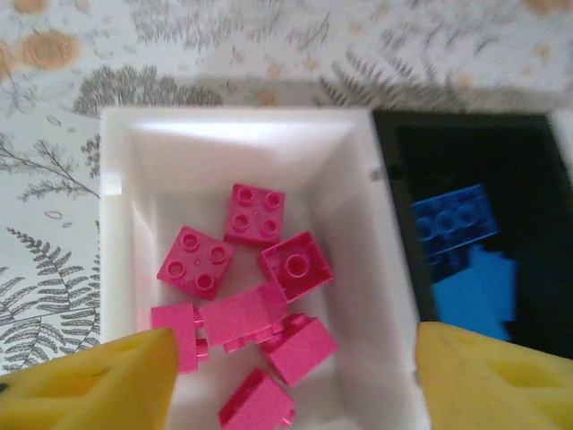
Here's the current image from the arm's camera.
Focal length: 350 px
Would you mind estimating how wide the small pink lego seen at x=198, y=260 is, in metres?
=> Approximately 0.032 metres.
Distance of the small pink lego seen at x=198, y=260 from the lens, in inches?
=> It's roughly 7.3 inches from the lens.
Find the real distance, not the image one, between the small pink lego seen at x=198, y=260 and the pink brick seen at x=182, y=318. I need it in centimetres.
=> roughly 3.2 centimetres
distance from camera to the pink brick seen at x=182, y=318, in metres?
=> 0.165 metres, roughly.
